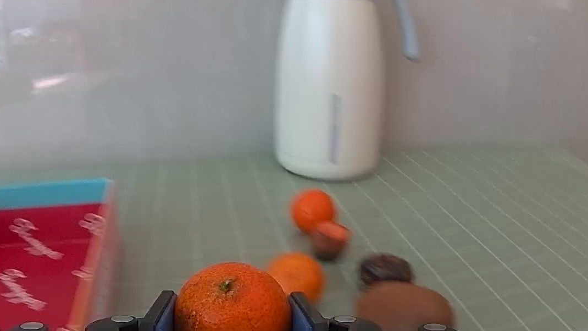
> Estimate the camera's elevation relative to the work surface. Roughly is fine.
182mm
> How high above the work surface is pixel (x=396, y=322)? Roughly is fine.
36mm
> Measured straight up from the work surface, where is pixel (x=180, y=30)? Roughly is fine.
167mm
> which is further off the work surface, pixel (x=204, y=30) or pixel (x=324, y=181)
pixel (x=204, y=30)
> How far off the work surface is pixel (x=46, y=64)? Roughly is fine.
141mm
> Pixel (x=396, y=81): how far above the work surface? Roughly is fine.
95mm
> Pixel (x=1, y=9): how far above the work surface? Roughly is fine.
231mm
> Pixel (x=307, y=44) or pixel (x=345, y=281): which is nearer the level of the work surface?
pixel (x=345, y=281)
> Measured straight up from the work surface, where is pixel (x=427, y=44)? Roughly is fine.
155mm
